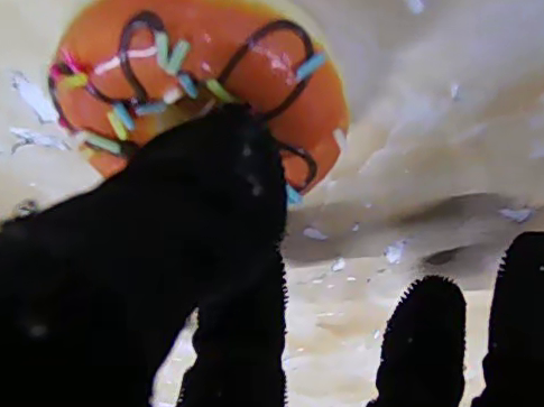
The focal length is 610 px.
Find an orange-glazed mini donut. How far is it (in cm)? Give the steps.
Position in the image: (191, 38)
Edges: (56, 54), (344, 91)
Span in pixels = sqrt((344 - 56)**2 + (91 - 54)**2) = 290 px
Actual span ~ 4.8 cm
Distance = focal length * actual span / span in pixels = 610 * 4.8 / 290 = 10.1 cm
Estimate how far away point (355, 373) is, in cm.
22.3
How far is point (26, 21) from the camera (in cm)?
10.8
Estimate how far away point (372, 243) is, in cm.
15.5
